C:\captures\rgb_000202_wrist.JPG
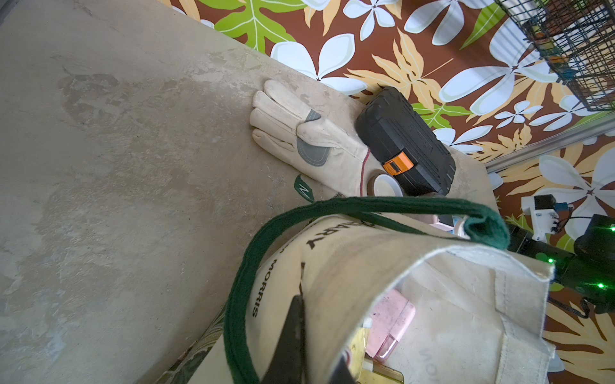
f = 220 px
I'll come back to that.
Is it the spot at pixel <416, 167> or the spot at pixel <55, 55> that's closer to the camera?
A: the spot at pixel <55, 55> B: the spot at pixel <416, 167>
A

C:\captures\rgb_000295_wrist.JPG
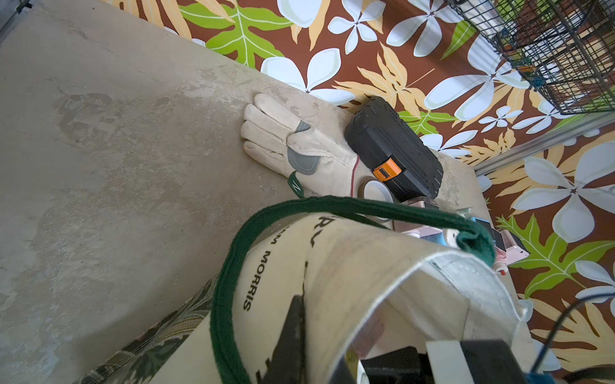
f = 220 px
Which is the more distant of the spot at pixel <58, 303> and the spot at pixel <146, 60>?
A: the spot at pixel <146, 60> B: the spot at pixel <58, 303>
A

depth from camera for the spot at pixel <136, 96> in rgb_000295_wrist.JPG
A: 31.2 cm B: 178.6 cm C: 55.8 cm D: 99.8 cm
A

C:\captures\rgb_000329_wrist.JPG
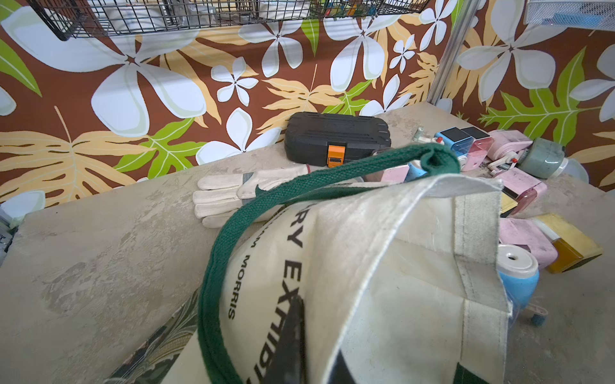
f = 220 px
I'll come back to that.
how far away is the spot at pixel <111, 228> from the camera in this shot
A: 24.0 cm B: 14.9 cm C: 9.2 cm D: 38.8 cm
D

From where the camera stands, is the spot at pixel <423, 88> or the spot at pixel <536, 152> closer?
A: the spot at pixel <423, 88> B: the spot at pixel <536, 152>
B

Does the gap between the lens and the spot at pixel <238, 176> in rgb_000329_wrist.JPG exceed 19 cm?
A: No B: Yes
B

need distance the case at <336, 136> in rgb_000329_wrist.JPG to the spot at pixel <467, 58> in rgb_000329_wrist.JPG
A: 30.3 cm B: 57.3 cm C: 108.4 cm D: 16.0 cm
B

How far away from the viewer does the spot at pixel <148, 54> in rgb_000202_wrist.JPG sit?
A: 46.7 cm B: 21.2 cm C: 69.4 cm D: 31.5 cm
D

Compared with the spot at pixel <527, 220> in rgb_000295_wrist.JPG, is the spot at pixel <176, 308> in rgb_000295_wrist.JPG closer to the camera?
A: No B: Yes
B

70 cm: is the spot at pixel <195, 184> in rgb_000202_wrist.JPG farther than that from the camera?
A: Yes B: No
B

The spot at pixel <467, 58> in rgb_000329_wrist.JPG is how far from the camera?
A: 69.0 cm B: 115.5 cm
A

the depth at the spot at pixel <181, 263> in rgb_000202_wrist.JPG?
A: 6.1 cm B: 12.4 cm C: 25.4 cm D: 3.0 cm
C

